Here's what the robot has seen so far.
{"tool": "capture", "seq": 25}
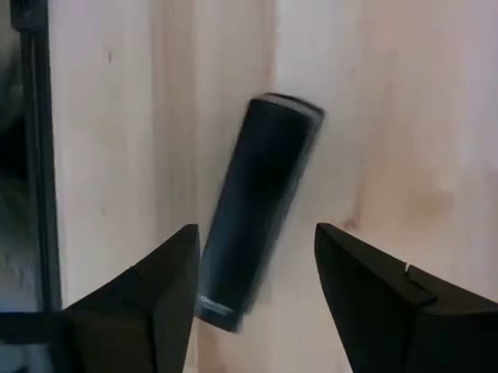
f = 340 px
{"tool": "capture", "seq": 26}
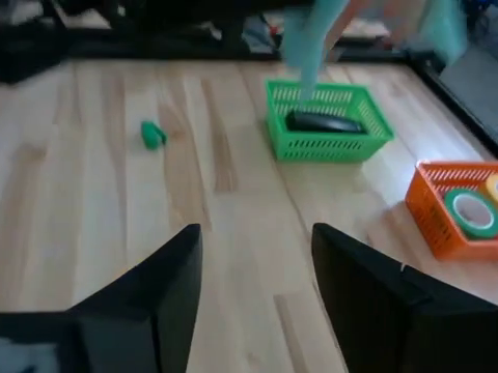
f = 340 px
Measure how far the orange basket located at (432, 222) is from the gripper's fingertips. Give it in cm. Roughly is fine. Estimated at 33 centimetres.
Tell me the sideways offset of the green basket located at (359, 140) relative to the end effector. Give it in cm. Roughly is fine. That's 14 centimetres right.
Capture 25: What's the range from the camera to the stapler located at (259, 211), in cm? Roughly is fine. Maybe 18 centimetres.
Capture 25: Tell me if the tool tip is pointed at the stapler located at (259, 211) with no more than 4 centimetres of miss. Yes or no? Yes.
